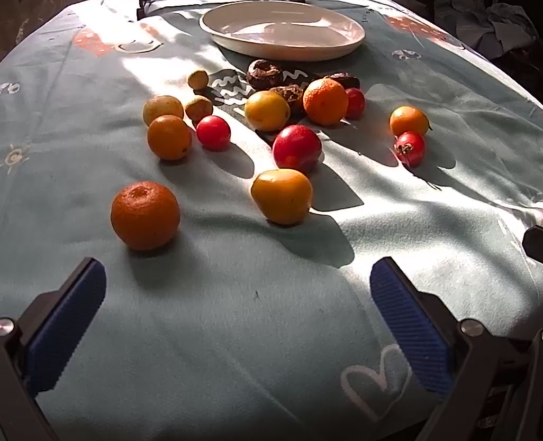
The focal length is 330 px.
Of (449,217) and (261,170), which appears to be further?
(261,170)

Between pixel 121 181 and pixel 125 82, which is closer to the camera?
pixel 121 181

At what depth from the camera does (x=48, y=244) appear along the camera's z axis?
0.199 meters

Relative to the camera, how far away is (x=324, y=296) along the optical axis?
0.607ft

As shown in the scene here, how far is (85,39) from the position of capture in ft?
1.362

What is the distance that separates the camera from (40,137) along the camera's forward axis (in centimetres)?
27.3

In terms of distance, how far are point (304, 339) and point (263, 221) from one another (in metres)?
0.092

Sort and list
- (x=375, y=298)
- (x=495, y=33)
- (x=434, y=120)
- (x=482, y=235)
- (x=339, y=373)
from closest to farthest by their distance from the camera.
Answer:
(x=375, y=298) → (x=339, y=373) → (x=482, y=235) → (x=434, y=120) → (x=495, y=33)

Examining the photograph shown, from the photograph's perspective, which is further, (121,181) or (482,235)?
(121,181)

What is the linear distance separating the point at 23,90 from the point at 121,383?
405mm

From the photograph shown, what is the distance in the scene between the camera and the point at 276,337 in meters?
0.165

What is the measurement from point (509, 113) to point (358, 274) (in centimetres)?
32.9

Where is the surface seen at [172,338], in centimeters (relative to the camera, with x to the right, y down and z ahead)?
(-5.1, 6.6, 16.3)

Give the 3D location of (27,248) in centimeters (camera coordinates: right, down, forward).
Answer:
(-17.9, 2.9, 19.3)

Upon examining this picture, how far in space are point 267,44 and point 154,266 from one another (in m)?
0.293

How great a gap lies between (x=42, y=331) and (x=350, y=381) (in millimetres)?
141

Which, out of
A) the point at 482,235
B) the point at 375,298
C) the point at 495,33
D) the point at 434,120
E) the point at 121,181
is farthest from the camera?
the point at 495,33

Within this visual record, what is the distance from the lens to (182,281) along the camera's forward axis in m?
0.192

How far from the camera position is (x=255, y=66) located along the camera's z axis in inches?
13.55

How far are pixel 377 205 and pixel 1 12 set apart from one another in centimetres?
155.0

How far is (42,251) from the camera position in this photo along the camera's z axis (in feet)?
0.637

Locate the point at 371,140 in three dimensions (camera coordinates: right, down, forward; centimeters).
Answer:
(9.9, -7.5, 30.1)

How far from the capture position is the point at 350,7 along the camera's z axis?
1.940 feet
